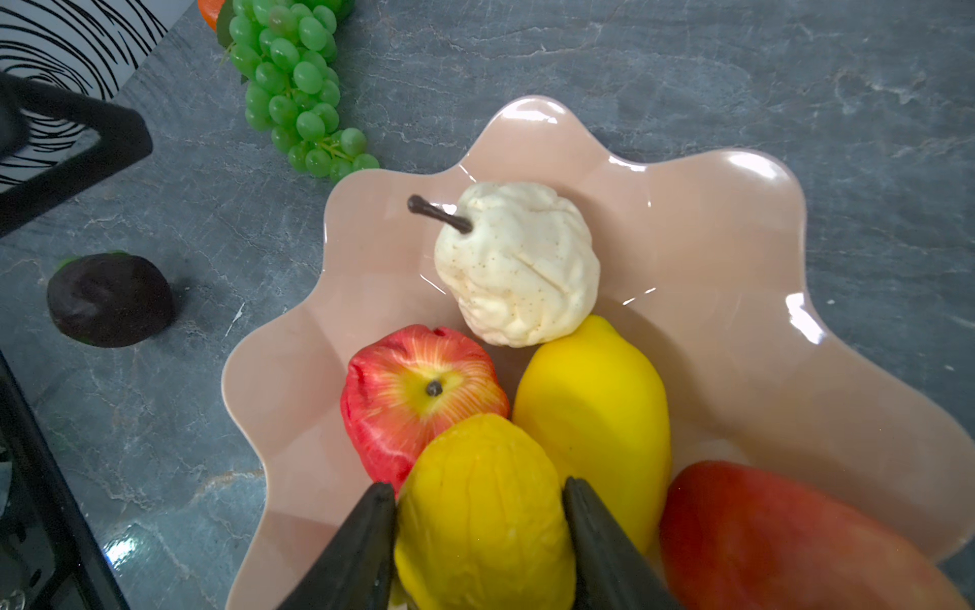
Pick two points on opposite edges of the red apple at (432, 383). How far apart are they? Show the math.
True size ≈ 5.9 cm
Edges: (352, 441), (482, 348)
Apparent size = √((482 - 352)² + (441 - 348)²) = 160 px
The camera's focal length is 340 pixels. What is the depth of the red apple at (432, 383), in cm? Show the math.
Distance = focal length · true size / apparent size = 340 · 5.9 / 160 = 12.5 cm
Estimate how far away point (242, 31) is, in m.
0.24
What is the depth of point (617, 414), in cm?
11.5
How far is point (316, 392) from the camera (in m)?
0.17
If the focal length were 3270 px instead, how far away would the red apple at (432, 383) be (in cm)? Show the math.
Distance = focal length · true size / apparent size = 3270 · 5.9 / 160 = 120.6 cm
